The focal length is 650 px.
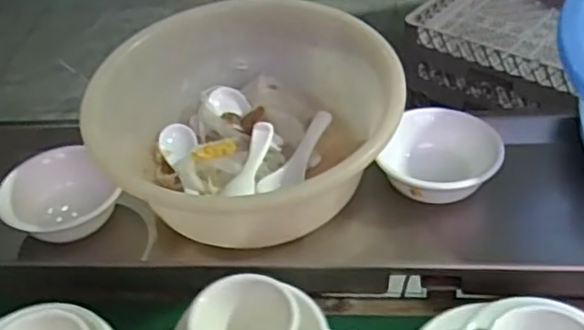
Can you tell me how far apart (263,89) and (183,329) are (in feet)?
0.909

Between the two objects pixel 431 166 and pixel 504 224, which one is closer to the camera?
pixel 431 166

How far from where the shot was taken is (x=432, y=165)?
60.8 cm

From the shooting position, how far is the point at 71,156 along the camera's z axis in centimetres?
60.0

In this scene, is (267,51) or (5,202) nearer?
(5,202)

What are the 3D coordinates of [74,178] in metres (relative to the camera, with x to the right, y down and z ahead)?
(-0.207, 0.013, 0.612)

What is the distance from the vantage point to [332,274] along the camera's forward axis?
55.8 cm

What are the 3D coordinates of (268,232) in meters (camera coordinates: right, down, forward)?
(-0.020, 0.058, 0.557)

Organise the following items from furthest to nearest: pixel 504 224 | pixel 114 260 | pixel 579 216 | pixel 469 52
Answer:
1. pixel 469 52
2. pixel 504 224
3. pixel 579 216
4. pixel 114 260

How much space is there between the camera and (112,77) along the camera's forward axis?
582 millimetres

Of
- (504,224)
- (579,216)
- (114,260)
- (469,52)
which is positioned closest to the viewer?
(114,260)

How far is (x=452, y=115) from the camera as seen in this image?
60.2 cm

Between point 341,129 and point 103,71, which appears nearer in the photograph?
point 103,71

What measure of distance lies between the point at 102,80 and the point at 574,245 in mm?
464

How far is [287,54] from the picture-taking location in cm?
66.0

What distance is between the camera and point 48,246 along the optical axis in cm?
57.5

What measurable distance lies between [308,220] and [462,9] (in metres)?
1.320

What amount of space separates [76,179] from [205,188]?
0.129 metres

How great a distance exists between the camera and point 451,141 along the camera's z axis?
1.978 ft

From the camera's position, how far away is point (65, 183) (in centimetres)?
60.7

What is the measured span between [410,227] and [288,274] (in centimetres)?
12.3

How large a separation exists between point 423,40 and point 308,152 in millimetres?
1021

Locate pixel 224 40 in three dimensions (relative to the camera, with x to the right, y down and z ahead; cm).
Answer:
(-6.8, -12.4, 65.3)
